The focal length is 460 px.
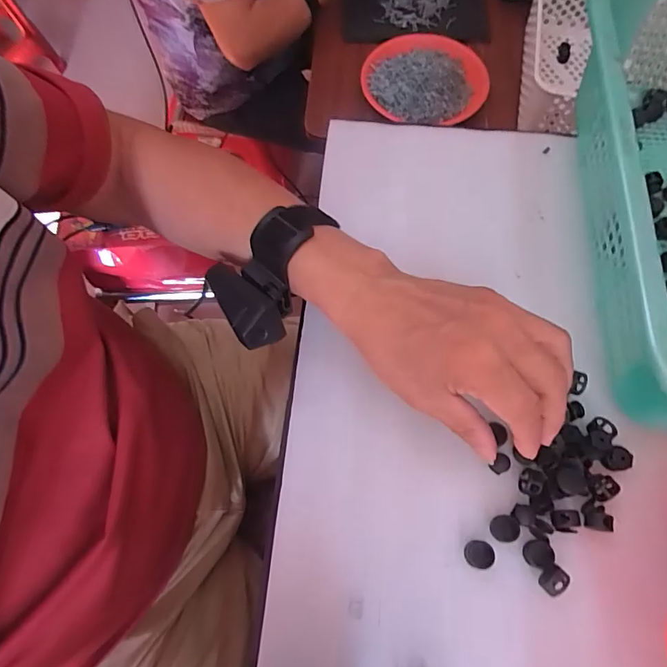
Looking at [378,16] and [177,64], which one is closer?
[378,16]

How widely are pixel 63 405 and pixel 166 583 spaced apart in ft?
0.638

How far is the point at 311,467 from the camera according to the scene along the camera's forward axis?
0.322 m

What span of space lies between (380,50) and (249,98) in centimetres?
30.3

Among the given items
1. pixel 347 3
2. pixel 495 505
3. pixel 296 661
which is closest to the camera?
pixel 296 661

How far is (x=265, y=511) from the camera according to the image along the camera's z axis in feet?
1.786

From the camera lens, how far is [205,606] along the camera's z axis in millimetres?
407

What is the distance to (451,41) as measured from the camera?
747 millimetres

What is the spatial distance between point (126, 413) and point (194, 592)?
20.2 centimetres

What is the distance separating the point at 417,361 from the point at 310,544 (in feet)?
0.492

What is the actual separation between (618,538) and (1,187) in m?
0.430

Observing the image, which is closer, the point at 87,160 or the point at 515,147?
the point at 87,160

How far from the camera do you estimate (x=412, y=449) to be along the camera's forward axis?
1.039ft

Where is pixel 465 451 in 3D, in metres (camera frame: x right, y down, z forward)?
(0.091, 0.081, 0.313)

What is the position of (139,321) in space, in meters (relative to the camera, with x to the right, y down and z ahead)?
(-0.201, -0.013, 0.474)

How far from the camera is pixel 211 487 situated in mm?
435

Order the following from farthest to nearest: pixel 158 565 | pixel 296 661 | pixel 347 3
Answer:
pixel 347 3
pixel 158 565
pixel 296 661

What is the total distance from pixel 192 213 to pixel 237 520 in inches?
12.24

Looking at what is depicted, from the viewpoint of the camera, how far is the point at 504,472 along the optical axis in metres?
0.308

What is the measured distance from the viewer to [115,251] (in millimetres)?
751

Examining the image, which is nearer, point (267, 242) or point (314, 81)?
point (267, 242)

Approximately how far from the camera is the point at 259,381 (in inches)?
19.42

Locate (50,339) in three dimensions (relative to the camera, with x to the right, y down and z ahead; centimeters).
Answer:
(-17.5, 0.4, 28.1)
